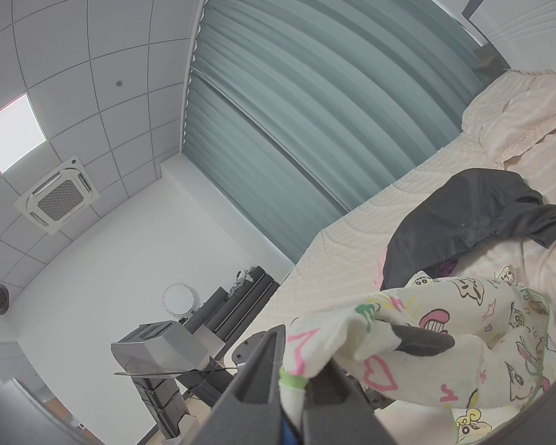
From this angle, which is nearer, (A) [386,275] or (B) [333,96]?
(A) [386,275]

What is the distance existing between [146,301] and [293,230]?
2.417m

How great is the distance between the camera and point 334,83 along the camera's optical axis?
4.287ft

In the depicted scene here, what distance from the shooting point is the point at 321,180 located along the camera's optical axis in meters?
1.935

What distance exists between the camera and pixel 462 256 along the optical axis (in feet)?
1.219

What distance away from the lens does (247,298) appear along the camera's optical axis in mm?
2779

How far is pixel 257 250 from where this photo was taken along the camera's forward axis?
3.117 metres

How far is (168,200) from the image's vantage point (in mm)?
3251

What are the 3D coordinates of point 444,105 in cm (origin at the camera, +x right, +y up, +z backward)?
(109.6, 77.8, -94.6)

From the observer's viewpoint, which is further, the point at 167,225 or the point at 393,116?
the point at 167,225

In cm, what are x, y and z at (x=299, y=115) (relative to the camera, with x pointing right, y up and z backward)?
(19.2, 95.6, -164.8)

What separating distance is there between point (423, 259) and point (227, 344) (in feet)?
8.882

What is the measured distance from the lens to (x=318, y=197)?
208.2 cm

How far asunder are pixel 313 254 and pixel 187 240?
2.347 meters

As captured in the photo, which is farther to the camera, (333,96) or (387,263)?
(333,96)

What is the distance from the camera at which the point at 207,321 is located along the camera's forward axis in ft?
8.117

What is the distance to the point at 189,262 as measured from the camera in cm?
299.7

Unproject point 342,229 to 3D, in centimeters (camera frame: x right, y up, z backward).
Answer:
(47.8, -4.9, -143.7)

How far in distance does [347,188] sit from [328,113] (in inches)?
27.92

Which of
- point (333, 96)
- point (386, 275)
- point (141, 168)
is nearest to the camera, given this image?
point (386, 275)

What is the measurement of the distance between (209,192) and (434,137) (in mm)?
3064

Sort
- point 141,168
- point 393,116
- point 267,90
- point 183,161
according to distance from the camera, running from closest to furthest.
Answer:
point 393,116
point 267,90
point 141,168
point 183,161

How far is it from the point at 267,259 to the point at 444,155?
270.2 cm
